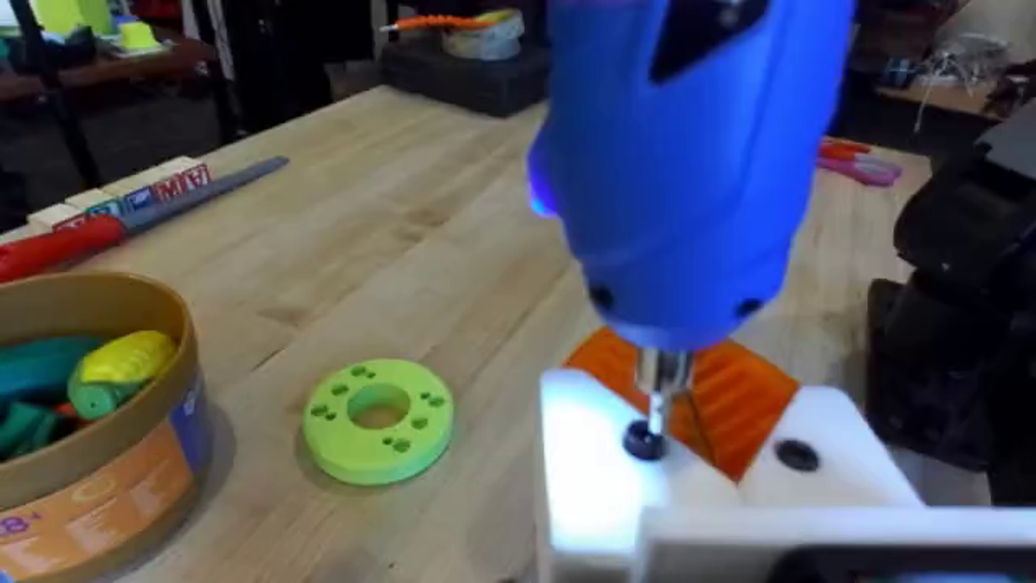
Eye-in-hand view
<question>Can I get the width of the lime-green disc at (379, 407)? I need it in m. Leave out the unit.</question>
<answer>0.086</answer>
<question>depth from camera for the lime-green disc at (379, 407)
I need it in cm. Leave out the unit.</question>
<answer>37.5</answer>
